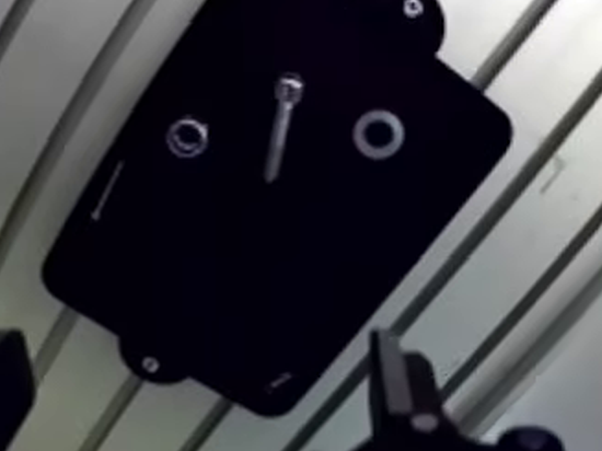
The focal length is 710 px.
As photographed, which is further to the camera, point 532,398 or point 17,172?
point 532,398

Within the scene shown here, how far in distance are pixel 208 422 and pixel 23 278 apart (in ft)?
0.44

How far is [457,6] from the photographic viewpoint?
12.25 inches

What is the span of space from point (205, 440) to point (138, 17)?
9.38 inches

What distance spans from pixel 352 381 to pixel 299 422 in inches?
1.52

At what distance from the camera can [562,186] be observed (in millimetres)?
346

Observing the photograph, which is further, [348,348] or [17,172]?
[348,348]

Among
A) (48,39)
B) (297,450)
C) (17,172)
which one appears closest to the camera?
(48,39)

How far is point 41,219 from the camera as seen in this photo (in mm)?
343

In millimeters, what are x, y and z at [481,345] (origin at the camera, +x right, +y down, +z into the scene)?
(101, 67, 384)

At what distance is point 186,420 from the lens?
15.29 inches

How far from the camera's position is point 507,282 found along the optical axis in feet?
1.20

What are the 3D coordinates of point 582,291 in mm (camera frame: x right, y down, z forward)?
(156, 36, 369)

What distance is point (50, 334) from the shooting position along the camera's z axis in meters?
0.37

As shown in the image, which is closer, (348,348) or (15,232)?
(15,232)

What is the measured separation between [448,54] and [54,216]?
0.684 ft

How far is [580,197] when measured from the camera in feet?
1.14

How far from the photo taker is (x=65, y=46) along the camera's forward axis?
1.025 ft

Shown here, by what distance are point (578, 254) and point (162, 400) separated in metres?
0.24

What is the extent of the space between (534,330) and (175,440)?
0.21 m

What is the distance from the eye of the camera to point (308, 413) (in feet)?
1.28

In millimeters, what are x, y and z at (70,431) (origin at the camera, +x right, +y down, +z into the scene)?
(-137, 120, 390)

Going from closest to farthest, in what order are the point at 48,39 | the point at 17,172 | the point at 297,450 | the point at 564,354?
the point at 48,39, the point at 17,172, the point at 564,354, the point at 297,450
